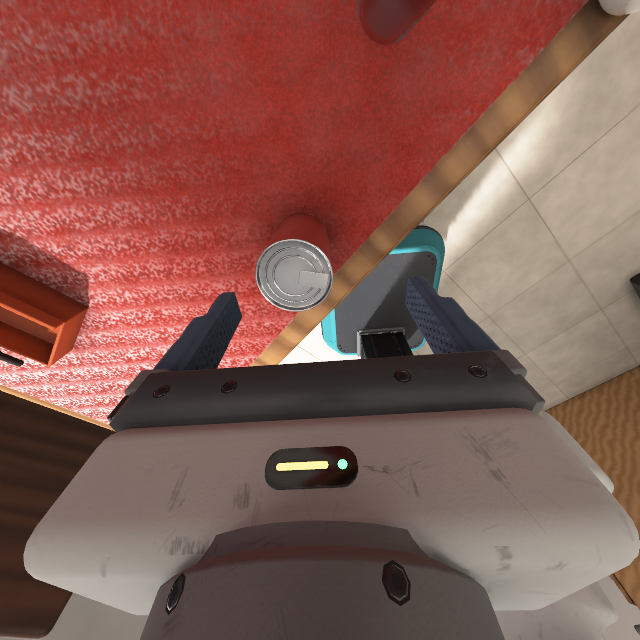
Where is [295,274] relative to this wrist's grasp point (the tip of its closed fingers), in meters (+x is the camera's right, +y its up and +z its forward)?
(-0.021, 0.023, 0.040)

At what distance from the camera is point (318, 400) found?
66mm

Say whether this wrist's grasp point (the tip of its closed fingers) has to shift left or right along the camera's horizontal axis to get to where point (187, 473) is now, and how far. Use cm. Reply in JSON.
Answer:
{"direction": "left", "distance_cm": 2.9}

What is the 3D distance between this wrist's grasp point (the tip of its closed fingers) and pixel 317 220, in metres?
0.143

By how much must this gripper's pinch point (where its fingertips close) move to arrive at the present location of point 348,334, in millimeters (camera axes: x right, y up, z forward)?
(110, -71, 796)

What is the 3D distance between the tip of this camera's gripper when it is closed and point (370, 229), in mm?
163

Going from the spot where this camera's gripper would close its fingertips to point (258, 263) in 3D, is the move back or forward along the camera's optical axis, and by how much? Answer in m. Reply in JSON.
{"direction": "forward", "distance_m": 0.031}

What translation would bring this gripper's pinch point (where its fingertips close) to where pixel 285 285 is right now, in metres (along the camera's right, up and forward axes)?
(-0.030, 0.015, 0.046)

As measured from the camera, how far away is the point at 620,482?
1243 mm

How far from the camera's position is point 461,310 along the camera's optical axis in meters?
0.118

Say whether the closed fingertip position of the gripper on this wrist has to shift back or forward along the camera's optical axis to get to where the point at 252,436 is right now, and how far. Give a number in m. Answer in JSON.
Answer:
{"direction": "back", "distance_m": 0.105}

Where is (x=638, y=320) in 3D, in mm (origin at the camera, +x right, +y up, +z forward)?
(1611, -3, 1249)

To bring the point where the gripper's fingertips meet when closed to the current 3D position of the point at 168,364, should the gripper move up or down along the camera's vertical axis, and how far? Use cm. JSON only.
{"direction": "down", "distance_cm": 3.3}

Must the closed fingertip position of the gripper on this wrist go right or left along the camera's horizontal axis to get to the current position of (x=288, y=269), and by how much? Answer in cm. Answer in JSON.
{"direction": "left", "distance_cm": 2.6}

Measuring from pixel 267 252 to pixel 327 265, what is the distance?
1.90 inches

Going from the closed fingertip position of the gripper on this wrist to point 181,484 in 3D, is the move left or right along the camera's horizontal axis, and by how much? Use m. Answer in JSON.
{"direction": "left", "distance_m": 0.029}

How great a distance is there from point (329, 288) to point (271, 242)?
0.196ft

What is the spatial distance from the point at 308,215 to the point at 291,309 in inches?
4.62

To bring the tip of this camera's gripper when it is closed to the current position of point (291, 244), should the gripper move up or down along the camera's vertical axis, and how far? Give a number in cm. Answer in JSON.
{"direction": "up", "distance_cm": 4.4}

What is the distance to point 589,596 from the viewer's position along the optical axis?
0.732 ft
